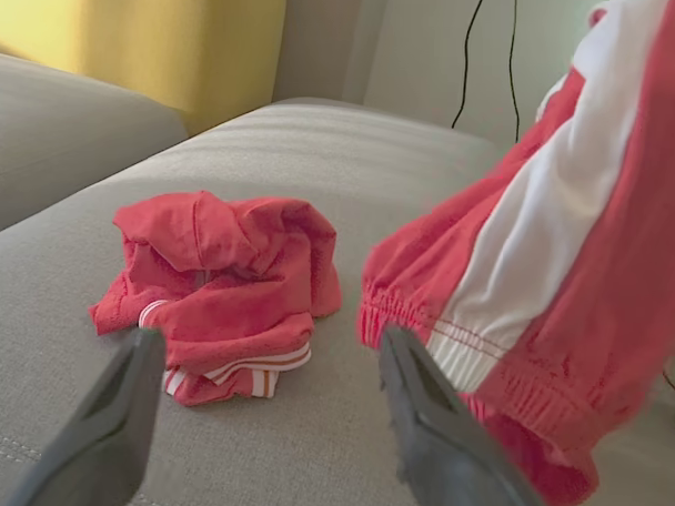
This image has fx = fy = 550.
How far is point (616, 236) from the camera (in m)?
0.133
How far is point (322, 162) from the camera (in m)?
0.771
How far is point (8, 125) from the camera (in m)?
0.753
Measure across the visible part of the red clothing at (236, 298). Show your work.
Actual size ~ 18.6 cm
Endpoints: (102, 298), (340, 298)
Size in the image = 340 - 102 = 238 px
